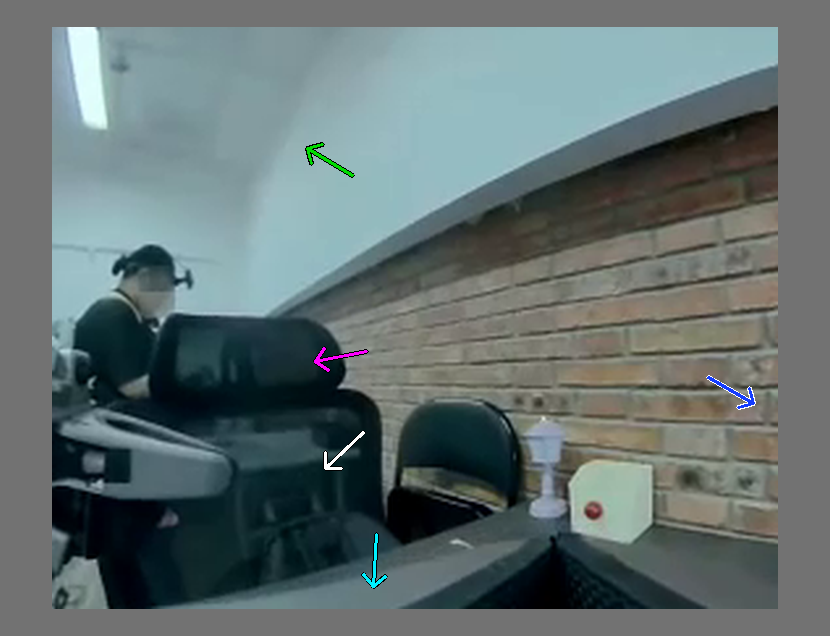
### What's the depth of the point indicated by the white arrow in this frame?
approximately 0.766 metres

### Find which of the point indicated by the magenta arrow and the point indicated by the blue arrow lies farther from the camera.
the point indicated by the magenta arrow

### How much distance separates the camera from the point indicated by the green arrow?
approximately 2.247 metres

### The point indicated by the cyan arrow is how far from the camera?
approximately 0.502 metres

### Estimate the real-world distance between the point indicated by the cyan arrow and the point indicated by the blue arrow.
approximately 0.613 metres

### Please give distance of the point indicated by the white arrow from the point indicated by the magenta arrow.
approximately 0.207 metres

